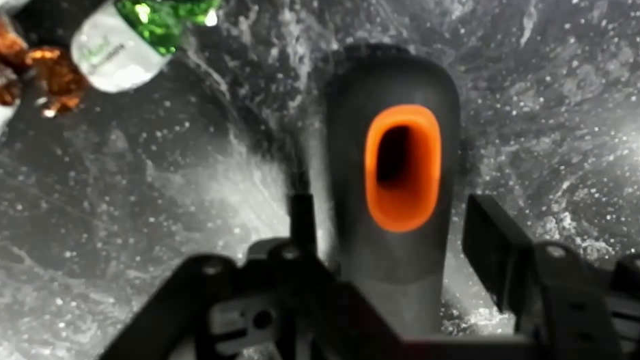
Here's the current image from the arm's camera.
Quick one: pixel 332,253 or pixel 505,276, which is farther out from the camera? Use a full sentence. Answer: When pixel 505,276 and pixel 332,253 are compared by camera distance, the farther is pixel 332,253.
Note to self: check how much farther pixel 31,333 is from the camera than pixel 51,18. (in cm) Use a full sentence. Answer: Subtracting the depth of pixel 51,18 from that of pixel 31,333 gives 6.0cm.
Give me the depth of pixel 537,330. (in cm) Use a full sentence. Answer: From the lens, pixel 537,330 is about 10.1cm away.
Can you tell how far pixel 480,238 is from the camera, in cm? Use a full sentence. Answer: Pixel 480,238 is at a depth of 15.5cm.
